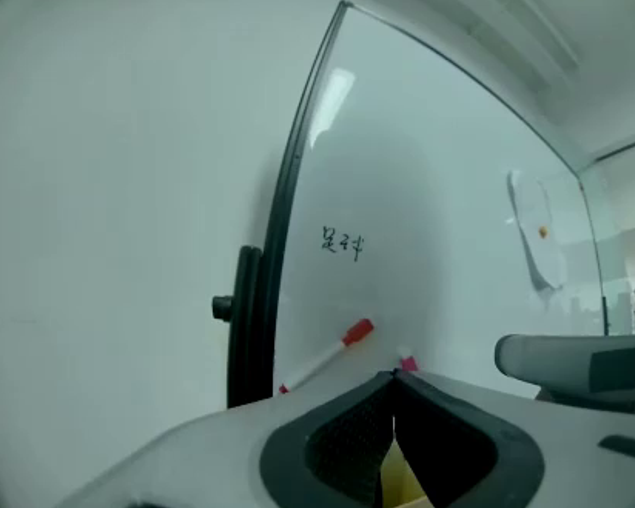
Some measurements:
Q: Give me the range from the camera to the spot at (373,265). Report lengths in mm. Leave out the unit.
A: 255
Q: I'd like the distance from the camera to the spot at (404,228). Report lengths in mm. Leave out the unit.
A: 277
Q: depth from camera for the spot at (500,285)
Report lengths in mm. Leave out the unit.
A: 305
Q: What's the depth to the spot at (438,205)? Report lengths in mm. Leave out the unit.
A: 301
